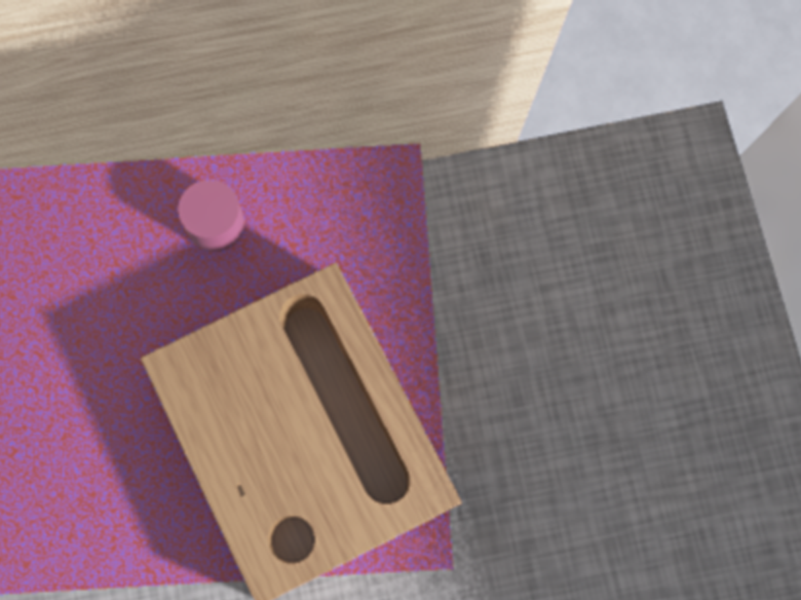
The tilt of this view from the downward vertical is 14 deg.
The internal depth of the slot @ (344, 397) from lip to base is 2 inches.
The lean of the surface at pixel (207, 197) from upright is 90 deg.
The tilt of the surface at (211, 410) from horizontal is 0 deg.
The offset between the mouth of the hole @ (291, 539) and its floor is 1 inch.
